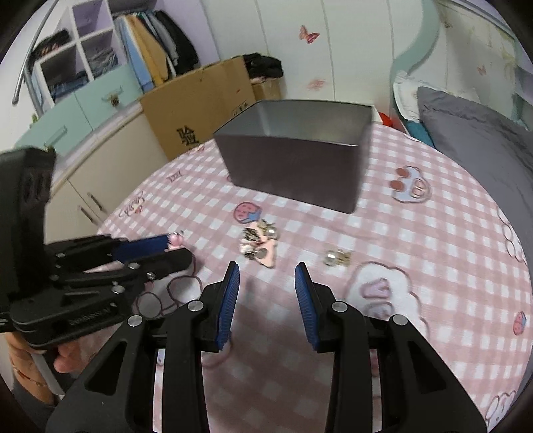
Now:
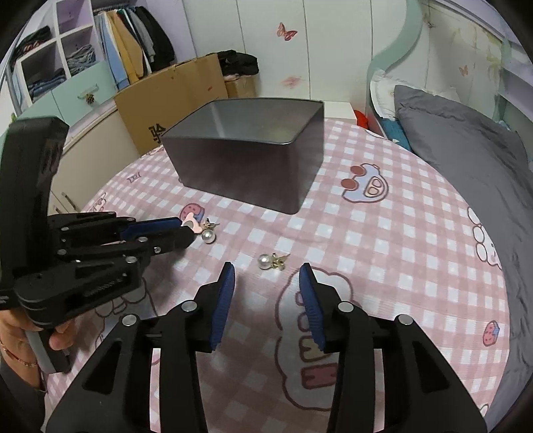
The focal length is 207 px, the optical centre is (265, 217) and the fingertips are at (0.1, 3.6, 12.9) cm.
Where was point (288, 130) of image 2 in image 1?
[342, 131]
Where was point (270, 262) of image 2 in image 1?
[337, 258]
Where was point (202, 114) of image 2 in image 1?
[250, 114]
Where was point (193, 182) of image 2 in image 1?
[245, 181]
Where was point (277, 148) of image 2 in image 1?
[341, 149]
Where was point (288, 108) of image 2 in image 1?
[337, 111]
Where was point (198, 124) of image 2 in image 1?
[247, 123]
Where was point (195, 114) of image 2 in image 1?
[243, 113]
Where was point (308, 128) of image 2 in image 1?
[364, 131]
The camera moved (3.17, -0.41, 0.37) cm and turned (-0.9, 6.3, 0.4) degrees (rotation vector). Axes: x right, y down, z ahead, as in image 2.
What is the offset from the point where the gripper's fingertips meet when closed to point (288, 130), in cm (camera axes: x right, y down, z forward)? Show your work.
Match in image 1: (342, 131)
Lens distortion: too large to triangulate
Depth ≈ 13.5 cm
Right of the camera ≈ 1.6 cm
Down from the camera ≈ -6.1 cm
From the fingertips = (right, down, depth) - fingertips = (1.6, -6.1, 13.5) - (0.1, 3.6, 12.9) = (1.5, -9.7, 0.6) cm
Would closing now pinch that exact spot? no
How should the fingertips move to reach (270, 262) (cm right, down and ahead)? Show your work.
Match in image 1: (337, 258)
Lens distortion: too large to triangulate
Depth ≈ 14.0 cm
Right of the camera = (x - centre x) × depth / focal length = (270 - 265) × 14.0 / 207 = 0.3 cm
Down from the camera = (y - centre y) × depth / focal length = (262 - 217) × 14.0 / 207 = 3.0 cm
From the fingertips = (right, down, depth) - fingertips = (0.3, 3.0, 14.0) - (0.1, 3.6, 12.9) = (0.2, -0.6, 1.1) cm
Would closing now pinch that exact spot? maybe
